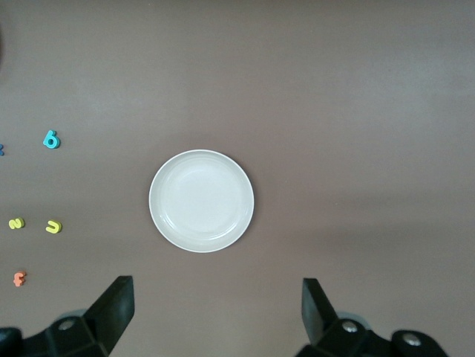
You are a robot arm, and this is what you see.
How broad is the plate? In mm, please. Answer: 197 millimeters
